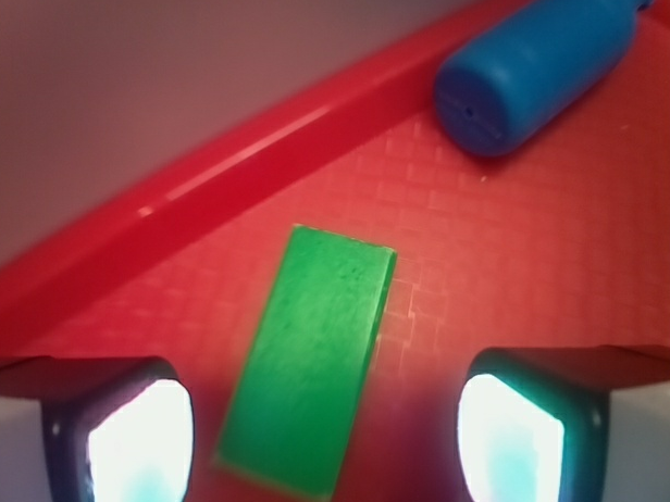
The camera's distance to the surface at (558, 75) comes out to 117 millimeters.
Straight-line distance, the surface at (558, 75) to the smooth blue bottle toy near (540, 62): 9 millimeters.
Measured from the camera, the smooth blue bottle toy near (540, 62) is 113 millimeters away.
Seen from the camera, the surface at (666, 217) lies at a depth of 131 millimeters.
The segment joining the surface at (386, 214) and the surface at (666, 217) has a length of 109 millimeters.
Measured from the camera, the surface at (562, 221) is 131 millimeters away.
